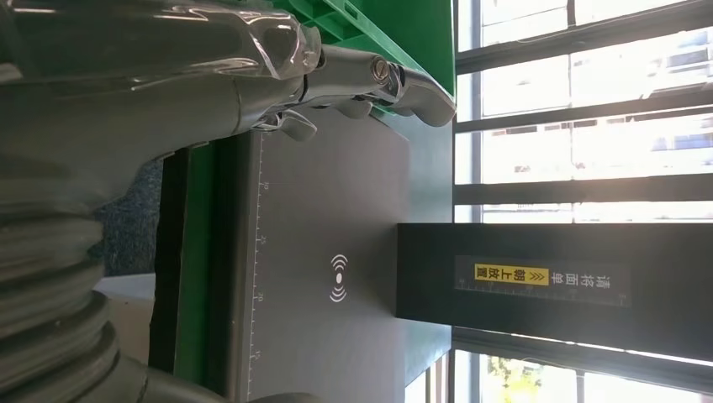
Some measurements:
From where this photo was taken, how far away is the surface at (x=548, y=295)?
39.2 cm
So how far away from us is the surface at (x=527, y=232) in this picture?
41.1 cm
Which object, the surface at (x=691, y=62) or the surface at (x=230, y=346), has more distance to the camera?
the surface at (x=691, y=62)
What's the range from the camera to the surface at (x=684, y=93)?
243.4 cm
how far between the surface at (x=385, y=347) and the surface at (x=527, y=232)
22.9 cm
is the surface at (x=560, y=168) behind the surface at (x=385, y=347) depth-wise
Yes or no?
yes
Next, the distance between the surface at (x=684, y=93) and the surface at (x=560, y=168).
88.0 cm
